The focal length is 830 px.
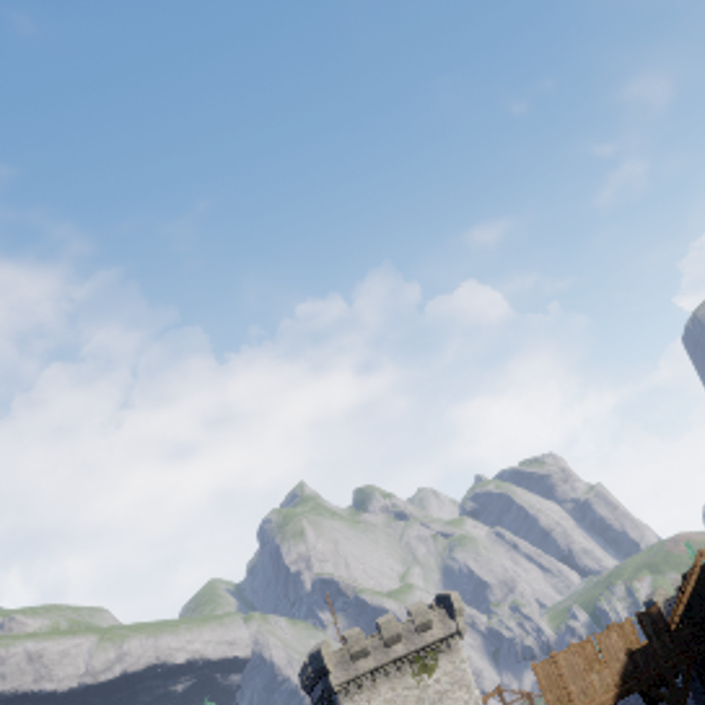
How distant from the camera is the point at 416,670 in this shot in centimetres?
6535

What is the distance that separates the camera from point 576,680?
32866mm

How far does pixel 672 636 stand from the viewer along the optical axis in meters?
33.7

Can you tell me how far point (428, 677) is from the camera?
6518 cm

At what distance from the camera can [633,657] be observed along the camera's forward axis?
33.3 meters
